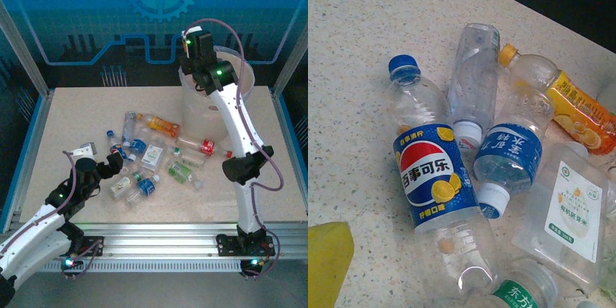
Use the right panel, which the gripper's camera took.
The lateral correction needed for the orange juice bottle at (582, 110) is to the right.
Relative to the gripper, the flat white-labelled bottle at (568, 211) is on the right.
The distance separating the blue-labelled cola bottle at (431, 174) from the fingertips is 0.13 metres.
